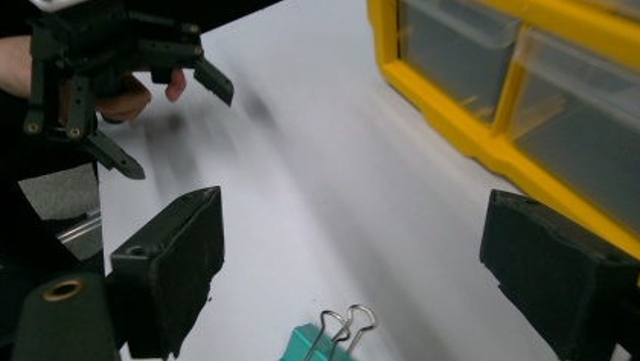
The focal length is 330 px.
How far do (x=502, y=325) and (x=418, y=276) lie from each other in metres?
0.050

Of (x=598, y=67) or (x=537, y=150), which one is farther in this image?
(x=537, y=150)

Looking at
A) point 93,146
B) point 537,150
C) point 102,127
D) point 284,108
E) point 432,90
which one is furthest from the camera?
point 102,127

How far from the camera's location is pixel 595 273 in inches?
2.46

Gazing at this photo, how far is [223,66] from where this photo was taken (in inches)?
15.89

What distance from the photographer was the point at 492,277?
197 millimetres

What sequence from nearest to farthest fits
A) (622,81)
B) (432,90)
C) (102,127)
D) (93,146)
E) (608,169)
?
(622,81), (608,169), (93,146), (432,90), (102,127)

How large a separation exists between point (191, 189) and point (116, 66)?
0.112 m

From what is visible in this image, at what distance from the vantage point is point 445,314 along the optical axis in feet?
0.624

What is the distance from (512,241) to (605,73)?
108mm

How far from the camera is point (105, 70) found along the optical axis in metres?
0.246

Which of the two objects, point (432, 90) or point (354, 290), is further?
point (432, 90)

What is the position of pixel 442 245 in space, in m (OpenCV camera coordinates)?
(0.080, 0.043, 0.215)

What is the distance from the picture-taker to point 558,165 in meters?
0.195

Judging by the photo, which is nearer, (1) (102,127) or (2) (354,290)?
(2) (354,290)

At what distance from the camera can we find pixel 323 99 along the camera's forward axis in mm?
328

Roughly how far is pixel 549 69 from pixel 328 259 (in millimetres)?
164

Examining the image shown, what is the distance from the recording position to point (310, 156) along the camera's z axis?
0.939ft

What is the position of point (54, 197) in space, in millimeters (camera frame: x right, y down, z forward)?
(-1092, 69, 1348)

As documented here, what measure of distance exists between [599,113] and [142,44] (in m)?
0.299

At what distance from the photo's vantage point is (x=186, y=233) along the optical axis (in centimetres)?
7.5

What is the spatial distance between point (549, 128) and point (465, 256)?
0.089 metres

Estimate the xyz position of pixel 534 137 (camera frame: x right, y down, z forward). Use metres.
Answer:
(0.131, -0.026, 0.201)
